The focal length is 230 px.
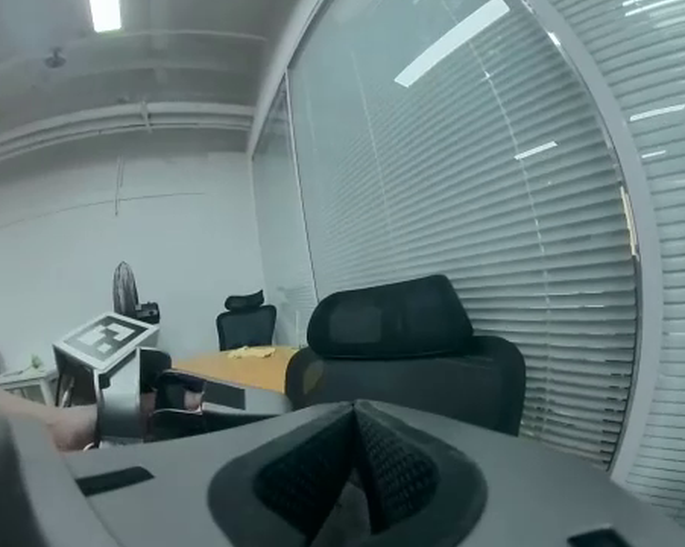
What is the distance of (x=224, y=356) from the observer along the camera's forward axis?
44.02 inches

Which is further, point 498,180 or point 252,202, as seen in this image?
point 252,202

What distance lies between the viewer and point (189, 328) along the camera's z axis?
1752 millimetres

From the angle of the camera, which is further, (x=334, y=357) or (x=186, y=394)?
(x=334, y=357)

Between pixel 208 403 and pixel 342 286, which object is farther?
pixel 342 286

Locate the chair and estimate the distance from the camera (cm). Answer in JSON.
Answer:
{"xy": [398, 350], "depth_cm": 44.7}

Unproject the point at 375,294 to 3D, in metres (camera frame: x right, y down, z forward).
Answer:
(0.078, 0.048, 0.532)

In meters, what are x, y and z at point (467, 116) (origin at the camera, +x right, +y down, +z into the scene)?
(0.256, -0.338, 0.396)

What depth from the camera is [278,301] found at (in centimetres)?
167.1

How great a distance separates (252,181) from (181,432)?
2.321 m

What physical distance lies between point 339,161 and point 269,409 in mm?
831

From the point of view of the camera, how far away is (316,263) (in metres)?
1.056

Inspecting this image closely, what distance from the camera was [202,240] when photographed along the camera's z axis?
1.909 meters

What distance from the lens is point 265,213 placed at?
1.763 m

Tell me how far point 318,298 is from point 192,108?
1997 mm

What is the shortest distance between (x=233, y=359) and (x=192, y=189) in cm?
175.9

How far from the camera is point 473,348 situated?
387 mm

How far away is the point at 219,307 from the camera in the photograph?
73.58 inches
